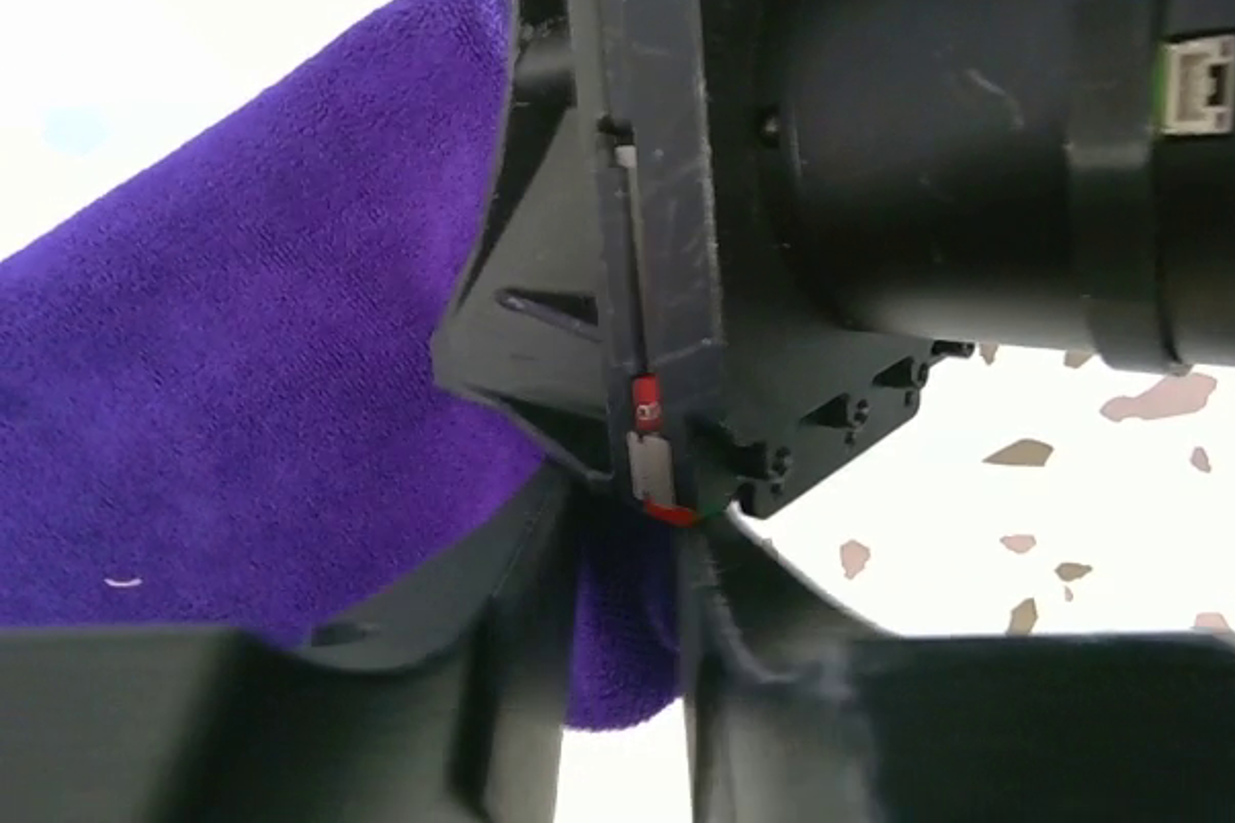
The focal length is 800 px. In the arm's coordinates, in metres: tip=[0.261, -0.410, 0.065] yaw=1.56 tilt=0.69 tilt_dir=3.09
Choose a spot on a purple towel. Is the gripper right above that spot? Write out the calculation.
Purple towel: pixel (234, 449)
Where the gripper would land: (625, 421)
Gap right in the picture ≈ -0.084 m
Gap up in the picture ≈ -0.004 m
Picture right, in the arm's axes = (cos(yaw), sin(yaw)) = (cos(1.56), sin(1.56)) = (0.011, 1.000)
Picture up, in the arm's axes = (-sin(yaw), cos(yaw)) = (-1.000, 0.011)
Move = gap right × picture right + gap up × picture up = -0.084 × (0.011, 1.000) + (-0.004) × (-1.000, 0.011) = (0.003, -0.084) m
Target = tip + move = (0.261, -0.410) + (0.003, -0.084) = (0.264, -0.494) m
Length of the move = √(0.003² + (-0.084)²) = 0.084 m
Lined up (within 0.02 m)? 0.084 ≥ 0.02, so no
